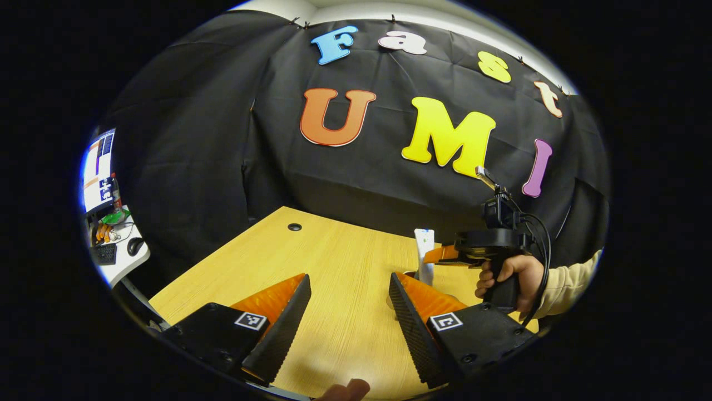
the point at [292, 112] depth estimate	60.0 centimetres
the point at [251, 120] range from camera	56.1 centimetres
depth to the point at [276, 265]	40.5 centimetres
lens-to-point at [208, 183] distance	47.9 centimetres
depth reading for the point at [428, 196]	64.3 centimetres
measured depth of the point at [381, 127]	61.4 centimetres
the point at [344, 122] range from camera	62.0 centimetres
